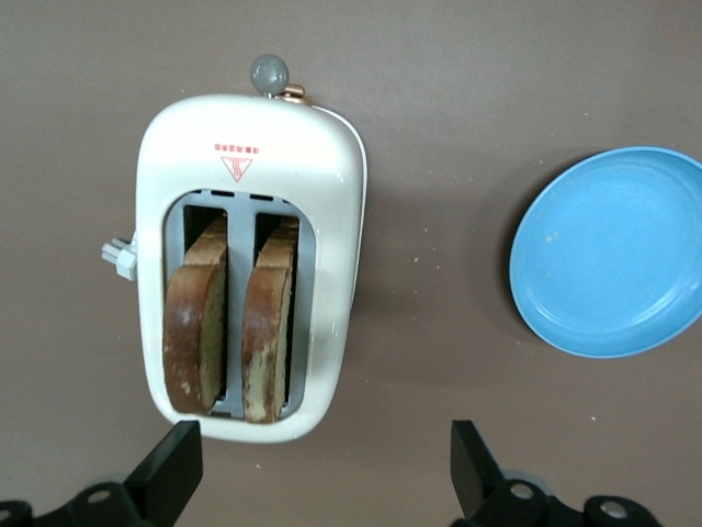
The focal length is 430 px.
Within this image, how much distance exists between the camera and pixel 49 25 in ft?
1.16

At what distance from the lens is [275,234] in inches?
10.15

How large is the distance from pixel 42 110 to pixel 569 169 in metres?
0.46

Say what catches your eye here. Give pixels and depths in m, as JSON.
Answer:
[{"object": "white toaster", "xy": [335, 198], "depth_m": 0.229}]

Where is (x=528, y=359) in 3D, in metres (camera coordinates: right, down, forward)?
(0.179, 0.094, 0.437)

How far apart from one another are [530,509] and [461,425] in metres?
0.04

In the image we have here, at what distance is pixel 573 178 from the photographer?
14.37 inches

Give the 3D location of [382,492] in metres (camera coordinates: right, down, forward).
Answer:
(0.032, 0.262, 0.494)

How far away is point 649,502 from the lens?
489 millimetres

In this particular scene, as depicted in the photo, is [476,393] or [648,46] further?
[476,393]

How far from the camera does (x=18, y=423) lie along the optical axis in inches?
18.75

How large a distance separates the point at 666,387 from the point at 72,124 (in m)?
0.64

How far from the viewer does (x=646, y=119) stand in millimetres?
364

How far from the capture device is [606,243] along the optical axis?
0.39 m

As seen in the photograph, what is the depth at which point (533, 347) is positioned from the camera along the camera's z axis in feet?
1.42

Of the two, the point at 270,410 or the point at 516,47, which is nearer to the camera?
the point at 270,410

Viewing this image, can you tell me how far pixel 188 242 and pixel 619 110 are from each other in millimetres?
365
